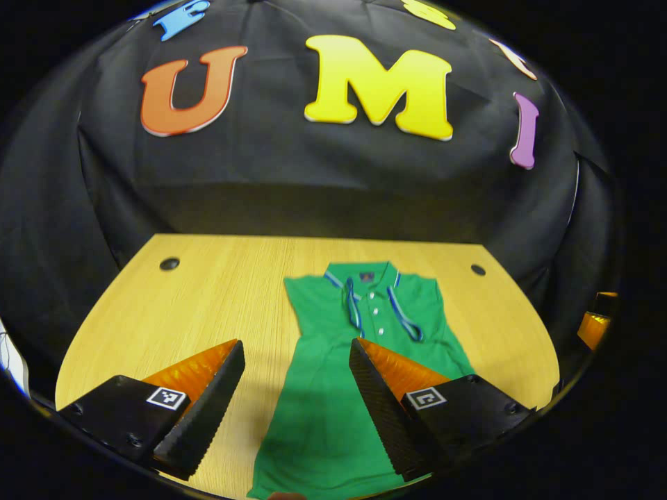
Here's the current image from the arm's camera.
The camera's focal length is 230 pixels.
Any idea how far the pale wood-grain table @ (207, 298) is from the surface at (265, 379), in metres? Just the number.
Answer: 0.210
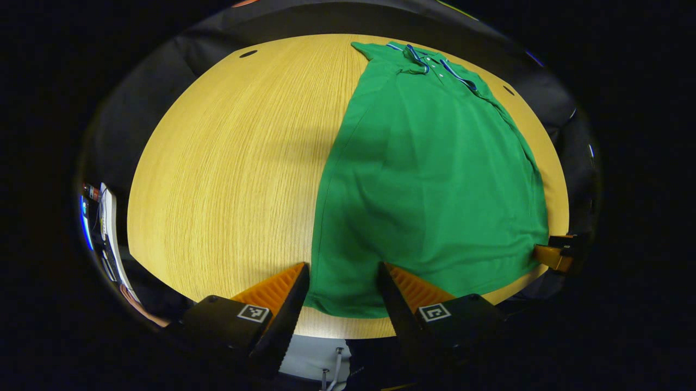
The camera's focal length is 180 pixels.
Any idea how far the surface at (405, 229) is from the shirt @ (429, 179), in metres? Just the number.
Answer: 0.065
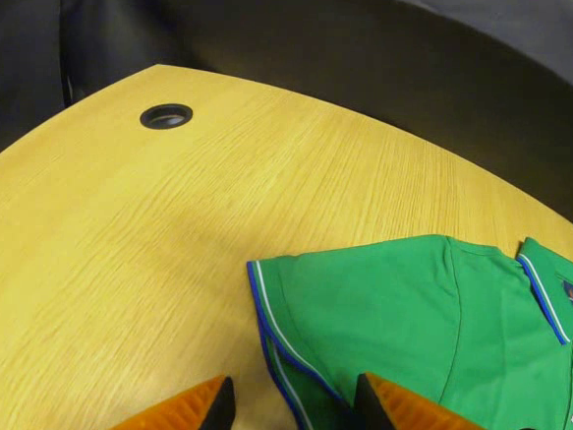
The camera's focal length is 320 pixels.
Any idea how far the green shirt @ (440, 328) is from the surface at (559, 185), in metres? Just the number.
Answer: 0.276
